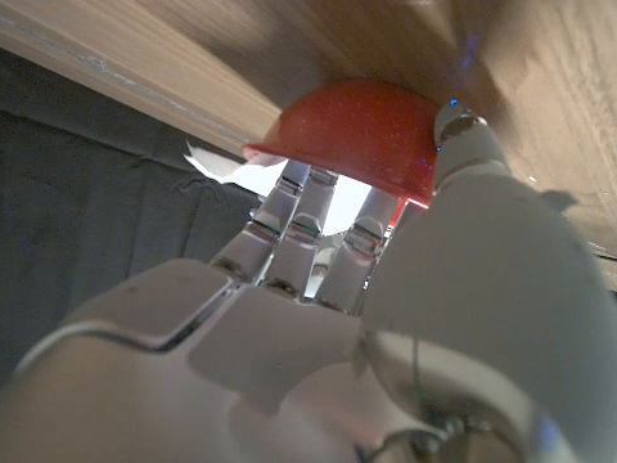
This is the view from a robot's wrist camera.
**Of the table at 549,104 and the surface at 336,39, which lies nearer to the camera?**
The table at 549,104

